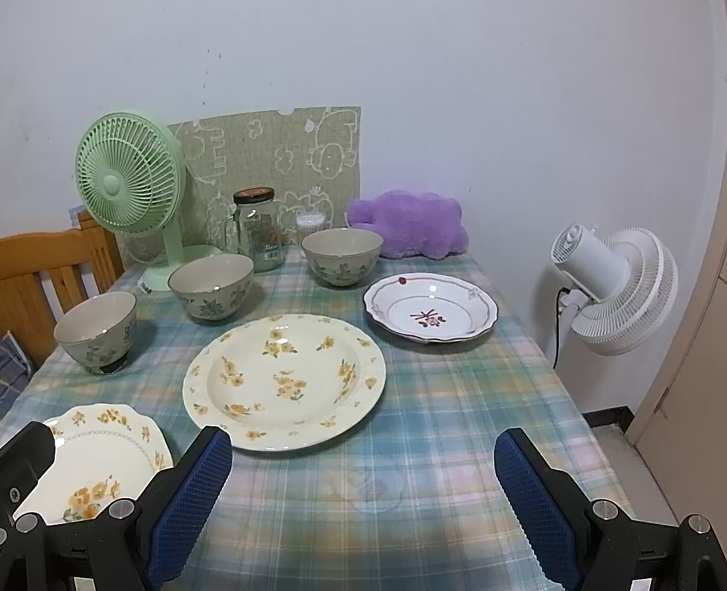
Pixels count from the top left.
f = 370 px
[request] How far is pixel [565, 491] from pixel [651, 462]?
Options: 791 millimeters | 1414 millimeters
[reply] 1414 millimeters
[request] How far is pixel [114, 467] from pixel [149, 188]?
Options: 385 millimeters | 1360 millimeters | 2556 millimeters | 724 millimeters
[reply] 385 millimeters
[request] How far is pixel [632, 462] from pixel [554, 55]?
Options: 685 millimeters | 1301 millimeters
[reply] 1301 millimeters
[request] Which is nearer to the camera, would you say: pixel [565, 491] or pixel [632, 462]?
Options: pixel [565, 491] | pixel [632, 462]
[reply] pixel [565, 491]
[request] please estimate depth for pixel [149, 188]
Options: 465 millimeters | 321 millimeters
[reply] 465 millimeters
